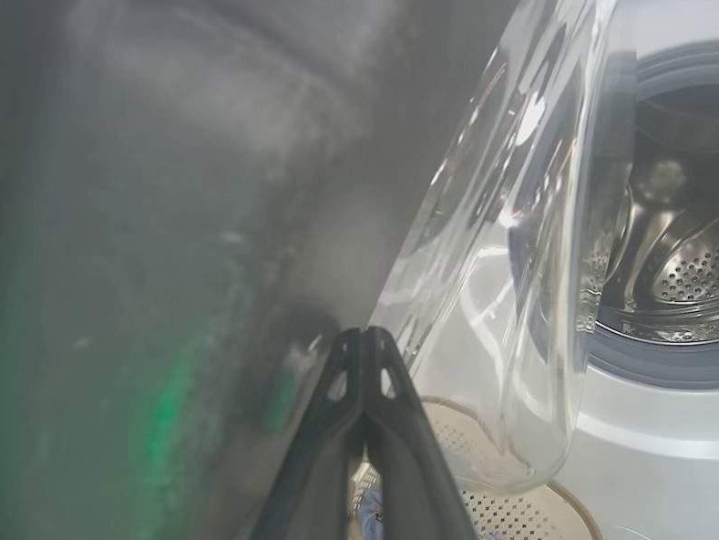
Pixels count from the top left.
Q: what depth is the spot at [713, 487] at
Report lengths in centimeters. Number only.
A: 44.6
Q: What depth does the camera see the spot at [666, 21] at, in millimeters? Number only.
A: 321
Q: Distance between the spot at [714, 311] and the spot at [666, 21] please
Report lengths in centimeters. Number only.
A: 27.1
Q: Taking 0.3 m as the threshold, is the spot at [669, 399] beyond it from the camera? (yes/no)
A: yes
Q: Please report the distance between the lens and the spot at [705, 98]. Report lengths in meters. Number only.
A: 0.343
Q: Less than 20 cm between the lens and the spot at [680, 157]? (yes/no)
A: no
